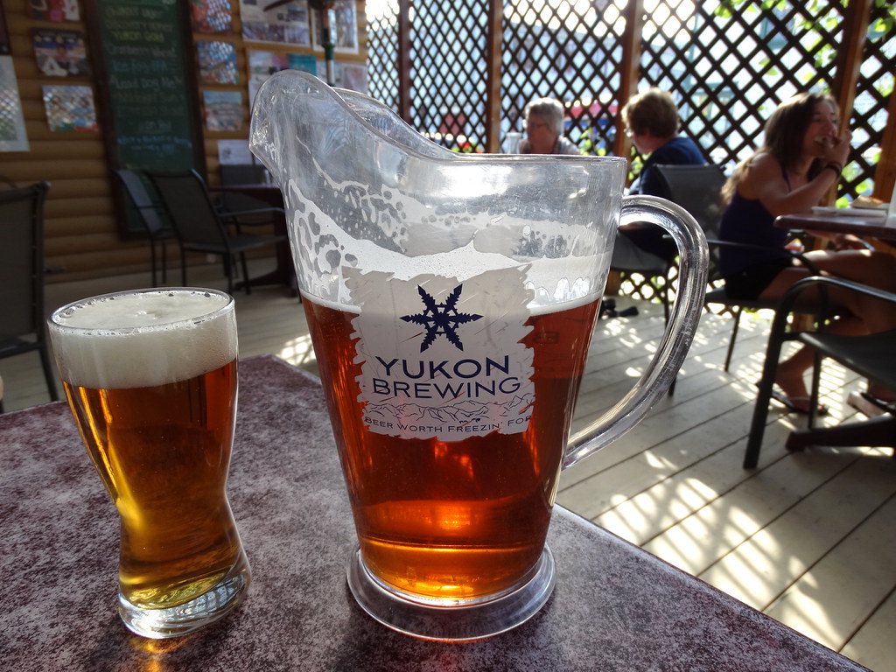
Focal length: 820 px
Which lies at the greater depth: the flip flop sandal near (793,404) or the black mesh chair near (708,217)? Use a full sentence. Of the flip flop sandal near (793,404) and the black mesh chair near (708,217), the more distant from the viewpoint is the black mesh chair.
